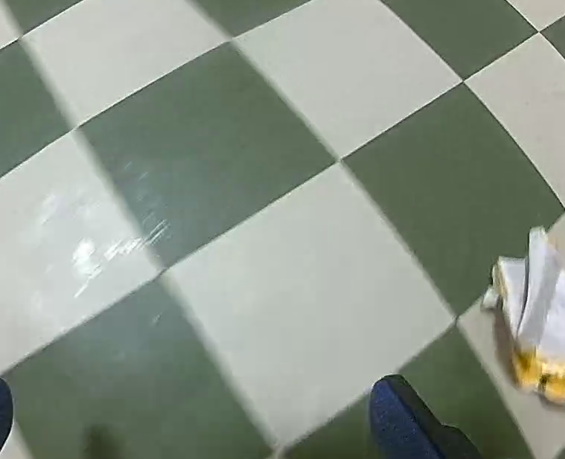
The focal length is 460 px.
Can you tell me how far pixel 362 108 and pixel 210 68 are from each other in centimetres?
6.5

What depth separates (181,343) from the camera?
0.474ft

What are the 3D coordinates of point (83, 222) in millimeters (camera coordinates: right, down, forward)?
(-73, -3, 155)

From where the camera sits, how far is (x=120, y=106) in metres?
0.173

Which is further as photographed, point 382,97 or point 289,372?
point 382,97

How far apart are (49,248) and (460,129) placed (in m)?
0.171

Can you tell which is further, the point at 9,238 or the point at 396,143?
the point at 396,143

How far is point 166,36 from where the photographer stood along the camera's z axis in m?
0.186

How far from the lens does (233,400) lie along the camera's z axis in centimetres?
14.0

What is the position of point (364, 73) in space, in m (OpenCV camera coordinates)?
(0.037, -0.066, 0.186)

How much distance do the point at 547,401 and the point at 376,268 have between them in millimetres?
89

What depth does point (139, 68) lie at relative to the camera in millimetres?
179

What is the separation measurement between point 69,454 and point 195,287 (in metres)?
0.073

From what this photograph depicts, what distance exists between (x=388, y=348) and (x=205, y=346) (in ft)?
0.203

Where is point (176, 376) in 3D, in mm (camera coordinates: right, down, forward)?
(-34, 48, 141)

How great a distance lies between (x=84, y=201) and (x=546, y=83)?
0.728ft

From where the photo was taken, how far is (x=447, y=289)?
0.157 metres

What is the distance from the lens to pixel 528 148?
0.181 m

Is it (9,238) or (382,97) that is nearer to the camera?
(9,238)

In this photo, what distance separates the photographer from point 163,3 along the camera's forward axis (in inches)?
7.60

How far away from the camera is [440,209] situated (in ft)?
0.549
